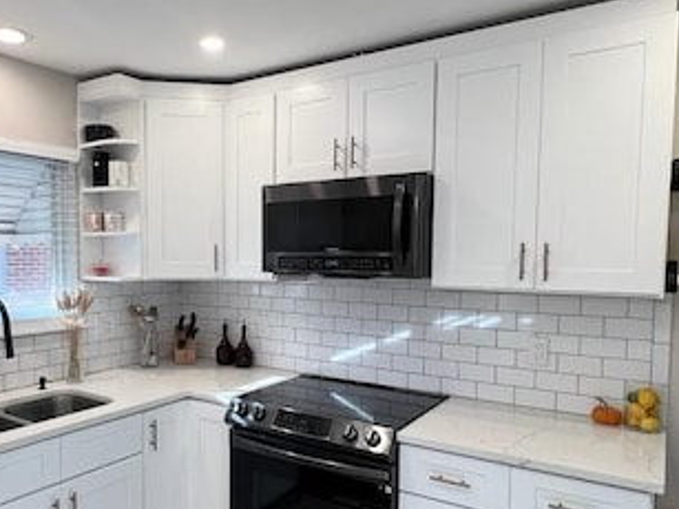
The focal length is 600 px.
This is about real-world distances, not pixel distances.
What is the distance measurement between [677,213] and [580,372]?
0.70m

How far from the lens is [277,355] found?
3.34m

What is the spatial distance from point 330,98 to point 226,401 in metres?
1.48

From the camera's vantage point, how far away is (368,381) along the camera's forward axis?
3058mm

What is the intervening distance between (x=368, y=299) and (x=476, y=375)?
630 mm

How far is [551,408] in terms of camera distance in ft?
8.72

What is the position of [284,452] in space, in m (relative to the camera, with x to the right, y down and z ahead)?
(-0.25, 0.84, 2.46)

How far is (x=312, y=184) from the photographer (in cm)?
272

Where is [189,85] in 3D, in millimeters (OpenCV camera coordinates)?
(-802, -869, 3067)

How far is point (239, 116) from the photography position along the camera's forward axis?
307 centimetres

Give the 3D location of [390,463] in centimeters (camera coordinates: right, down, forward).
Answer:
(17, 79, 226)

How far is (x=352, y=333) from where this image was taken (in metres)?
3.11

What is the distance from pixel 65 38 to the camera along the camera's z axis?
97.3 inches

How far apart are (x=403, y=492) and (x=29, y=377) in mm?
1824

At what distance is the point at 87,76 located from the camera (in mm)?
3003

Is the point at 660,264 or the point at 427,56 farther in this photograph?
the point at 427,56

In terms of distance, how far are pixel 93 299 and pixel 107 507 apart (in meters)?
1.14

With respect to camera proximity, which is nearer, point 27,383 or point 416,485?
point 416,485

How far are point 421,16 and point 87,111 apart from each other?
173cm

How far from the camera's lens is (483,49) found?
2.51m
